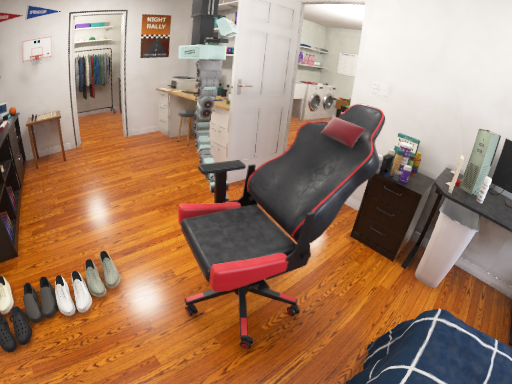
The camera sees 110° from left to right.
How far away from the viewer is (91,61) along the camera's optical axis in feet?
14.663

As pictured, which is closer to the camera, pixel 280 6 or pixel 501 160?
pixel 501 160

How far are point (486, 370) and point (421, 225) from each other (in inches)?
67.13

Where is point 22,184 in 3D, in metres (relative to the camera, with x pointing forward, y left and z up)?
(2.270, 2.743, 0.088)

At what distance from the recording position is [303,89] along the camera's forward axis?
17.907 ft

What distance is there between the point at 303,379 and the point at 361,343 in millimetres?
409

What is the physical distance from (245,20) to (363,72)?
3.784 ft

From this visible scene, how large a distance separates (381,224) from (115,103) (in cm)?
630.6

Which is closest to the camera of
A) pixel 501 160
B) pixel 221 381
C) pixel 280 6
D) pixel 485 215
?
pixel 221 381

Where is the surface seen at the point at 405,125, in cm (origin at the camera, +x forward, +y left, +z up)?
(194.8, -126.1, 56.1)

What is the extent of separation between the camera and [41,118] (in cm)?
256.2

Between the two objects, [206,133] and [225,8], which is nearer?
[206,133]

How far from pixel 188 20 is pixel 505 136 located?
452.7 cm

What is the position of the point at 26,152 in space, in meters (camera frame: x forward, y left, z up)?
(2.825, 3.347, 0.576)

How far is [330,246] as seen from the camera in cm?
200.5

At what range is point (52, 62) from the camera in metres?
2.599

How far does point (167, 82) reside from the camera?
13.136ft

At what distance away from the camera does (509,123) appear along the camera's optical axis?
1264 mm

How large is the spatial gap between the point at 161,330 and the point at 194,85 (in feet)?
11.900

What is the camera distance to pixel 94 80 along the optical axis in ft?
15.480

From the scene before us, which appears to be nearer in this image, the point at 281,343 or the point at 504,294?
the point at 281,343

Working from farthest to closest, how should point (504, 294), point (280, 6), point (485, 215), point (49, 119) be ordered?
1. point (49, 119)
2. point (280, 6)
3. point (504, 294)
4. point (485, 215)

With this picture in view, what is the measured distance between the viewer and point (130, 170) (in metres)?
2.853
